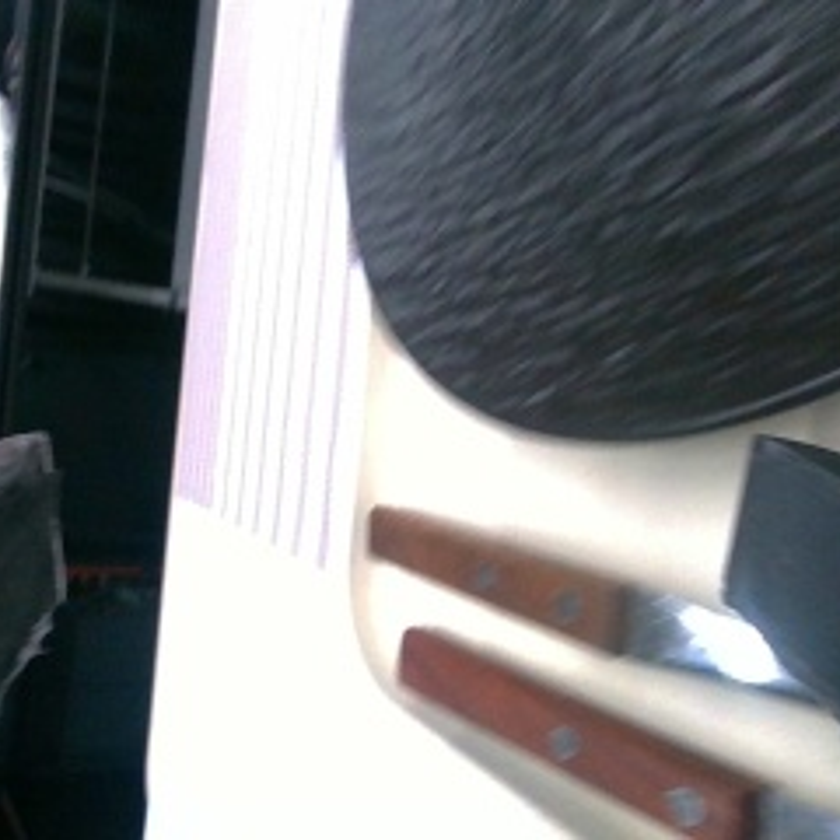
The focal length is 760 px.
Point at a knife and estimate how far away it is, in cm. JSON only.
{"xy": [694, 796], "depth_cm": 12.0}
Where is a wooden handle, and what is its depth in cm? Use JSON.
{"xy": [558, 596], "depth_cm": 14.4}
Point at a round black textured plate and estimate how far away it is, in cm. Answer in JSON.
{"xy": [698, 201], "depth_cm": 12.3}
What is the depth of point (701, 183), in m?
0.12
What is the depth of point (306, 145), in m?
0.32
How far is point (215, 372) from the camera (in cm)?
40.4
